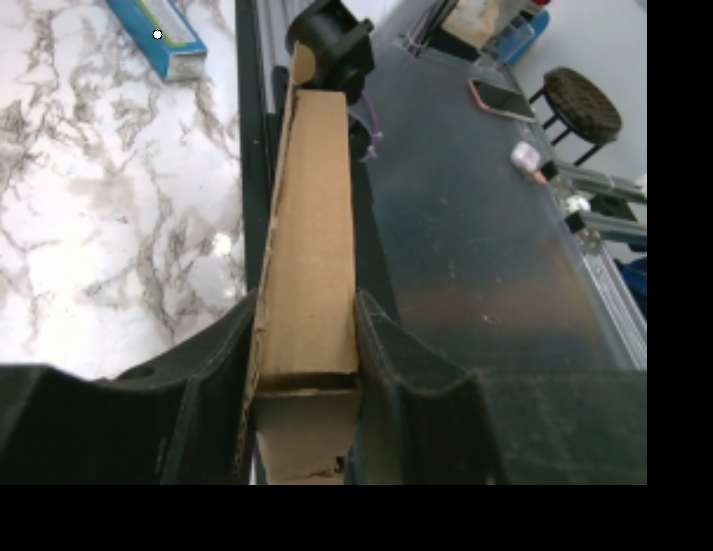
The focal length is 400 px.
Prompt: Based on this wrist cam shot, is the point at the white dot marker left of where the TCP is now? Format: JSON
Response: {"answer": true}

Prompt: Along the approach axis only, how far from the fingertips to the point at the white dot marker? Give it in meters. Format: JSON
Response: {"answer_m": 0.367}

